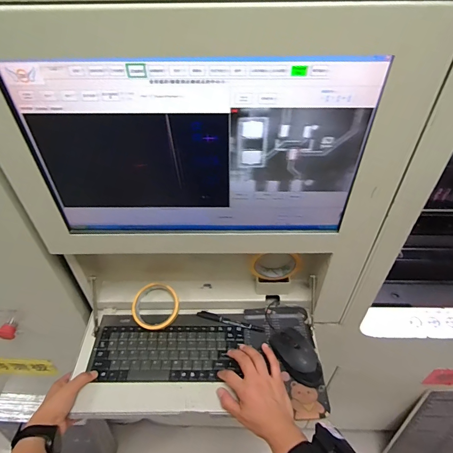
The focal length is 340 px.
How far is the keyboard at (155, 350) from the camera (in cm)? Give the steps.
Edge pixels: (94, 342), (243, 342)
True span ≈ 27.9 cm
Span in the image = 243 - 94 = 149 px
Depth = focal length · true span / span in the image = 340 · 27.9 / 149 = 63.7 cm
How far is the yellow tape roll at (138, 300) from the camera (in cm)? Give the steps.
Edge pixels: (131, 305), (179, 305)
True span ≈ 9.6 cm
Span in the image = 179 - 131 = 48 px
Depth = focal length · true span / span in the image = 340 · 9.6 / 48 = 68.0 cm
